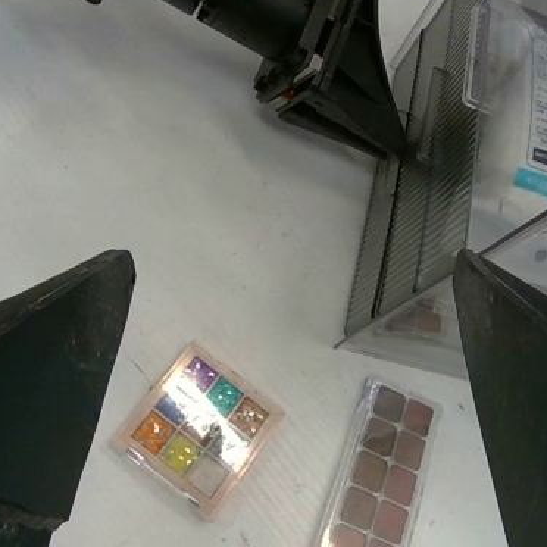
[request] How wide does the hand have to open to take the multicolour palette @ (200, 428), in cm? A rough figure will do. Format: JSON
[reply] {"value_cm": 7}
